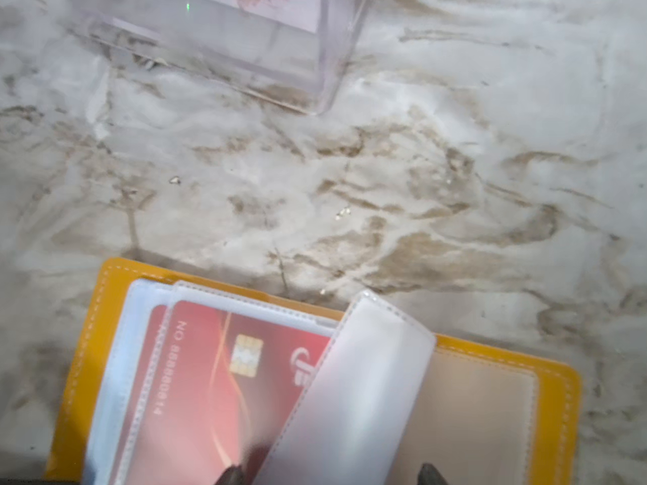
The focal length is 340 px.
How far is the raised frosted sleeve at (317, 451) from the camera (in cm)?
9.5
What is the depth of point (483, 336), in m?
0.11
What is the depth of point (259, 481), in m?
0.10
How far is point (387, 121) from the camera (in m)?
0.13
